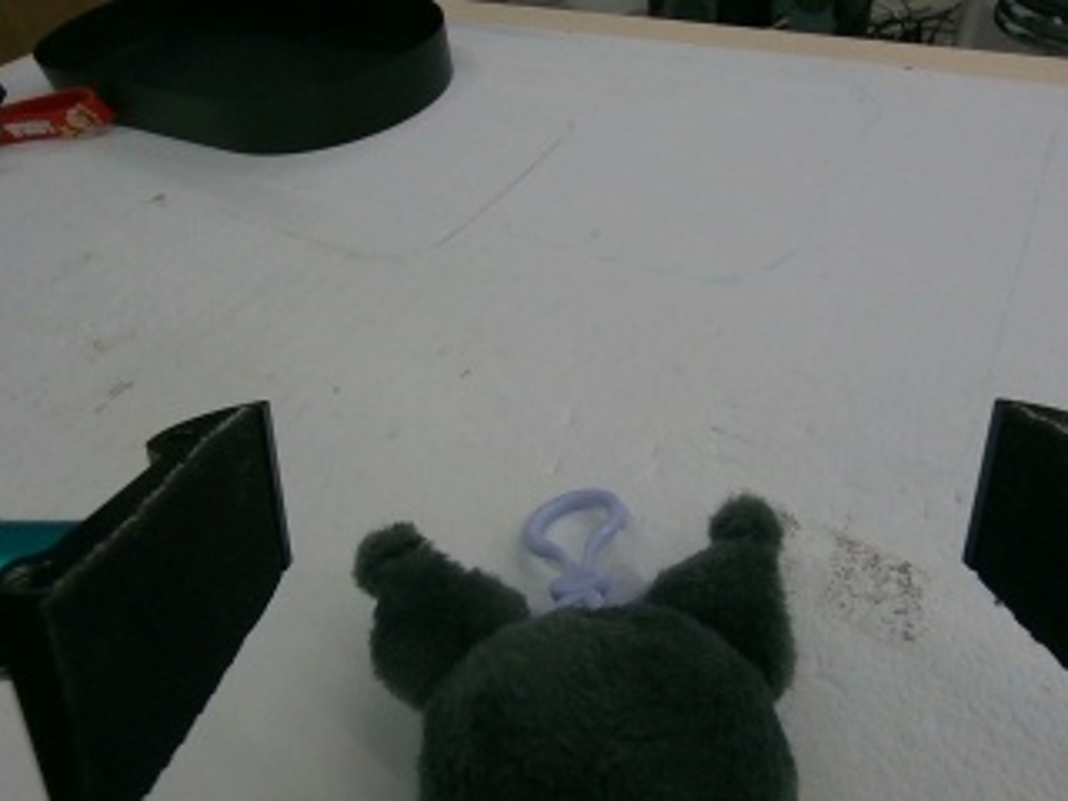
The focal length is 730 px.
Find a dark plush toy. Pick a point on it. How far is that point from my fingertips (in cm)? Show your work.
Where the fingertips would meet: at (603, 442), depth ≈ 11.2 cm
Dark plush toy: at (592, 705), depth ≈ 11.3 cm
Forward = object depth - fingertip depth = 11.3 - 11.2 = 0.1 cm
Right of the fingertips ≈ -0.2 cm
Down from the fingertips ≈ 4.1 cm
Total distance = √(forward² + right² + down²) = √(0.1² + (-0.2)² + 4.1²) = 4.1 cm
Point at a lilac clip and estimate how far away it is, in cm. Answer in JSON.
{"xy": [579, 589], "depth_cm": 18.0}
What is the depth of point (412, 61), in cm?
37.6
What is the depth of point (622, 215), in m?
0.299
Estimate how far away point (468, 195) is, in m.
0.325
